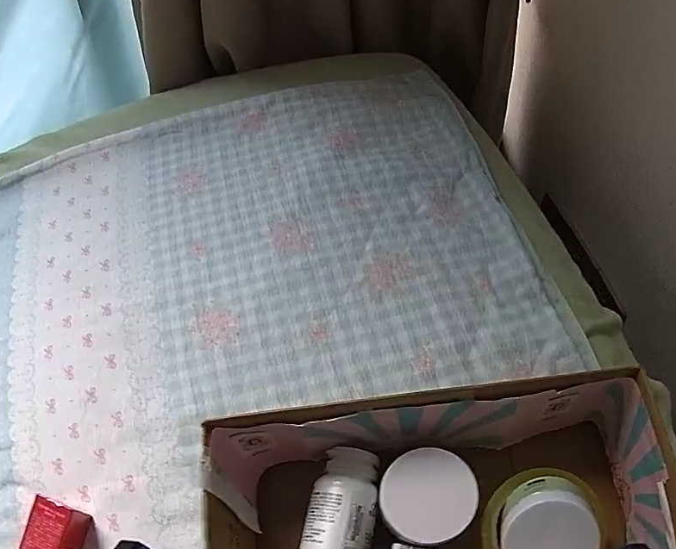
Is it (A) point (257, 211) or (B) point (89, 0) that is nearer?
(A) point (257, 211)

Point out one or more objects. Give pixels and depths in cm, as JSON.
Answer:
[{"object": "yellow jar", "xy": [547, 531], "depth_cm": 29.5}, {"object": "white bottle", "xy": [340, 527], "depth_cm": 33.1}, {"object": "white-lidded jar", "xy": [430, 496], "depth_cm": 33.6}]

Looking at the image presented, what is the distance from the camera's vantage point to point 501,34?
28.70 inches

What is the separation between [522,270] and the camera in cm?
50.0

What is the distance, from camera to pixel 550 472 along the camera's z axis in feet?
1.13

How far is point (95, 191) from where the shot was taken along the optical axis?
2.011 ft

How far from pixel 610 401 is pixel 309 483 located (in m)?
0.25

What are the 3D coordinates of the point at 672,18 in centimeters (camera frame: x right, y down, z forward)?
(35.1, -31.3, 45.5)

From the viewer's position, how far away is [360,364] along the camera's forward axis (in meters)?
0.46

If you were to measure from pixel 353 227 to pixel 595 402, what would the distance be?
0.29 metres

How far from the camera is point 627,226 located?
64.0 cm

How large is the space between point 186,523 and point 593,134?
68.5cm

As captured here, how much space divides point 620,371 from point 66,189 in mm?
648

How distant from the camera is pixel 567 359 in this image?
43.7cm

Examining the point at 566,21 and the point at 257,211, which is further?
the point at 566,21

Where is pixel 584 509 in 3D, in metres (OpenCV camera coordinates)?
(0.159, 0.145, 0.289)

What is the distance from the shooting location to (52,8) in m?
0.75

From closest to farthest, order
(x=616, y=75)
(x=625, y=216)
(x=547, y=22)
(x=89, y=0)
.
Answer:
(x=616, y=75)
(x=625, y=216)
(x=547, y=22)
(x=89, y=0)
